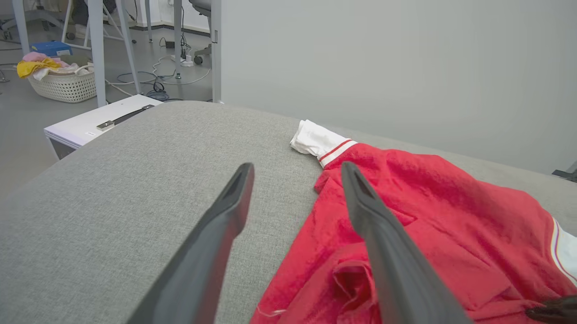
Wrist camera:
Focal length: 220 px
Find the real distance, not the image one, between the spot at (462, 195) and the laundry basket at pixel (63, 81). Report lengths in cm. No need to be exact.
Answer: Measured in 3D, the distance from the spot at (462, 195) to the laundry basket at pixel (63, 81) is 145 centimeters.
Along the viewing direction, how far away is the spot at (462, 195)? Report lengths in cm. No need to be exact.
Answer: Relative to the camera, the spot at (462, 195) sits at a depth of 26 centimeters.
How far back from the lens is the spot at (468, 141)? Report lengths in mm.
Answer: From the viewpoint of this photo, the spot at (468, 141) is 667 millimeters away.
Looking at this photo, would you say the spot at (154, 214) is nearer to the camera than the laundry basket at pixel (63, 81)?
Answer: yep
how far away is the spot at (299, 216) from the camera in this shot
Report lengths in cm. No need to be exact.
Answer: The depth of the spot at (299, 216) is 24 centimeters.
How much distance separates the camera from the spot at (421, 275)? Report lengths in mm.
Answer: From where the picture was taken, the spot at (421, 275) is about 57 millimeters away.
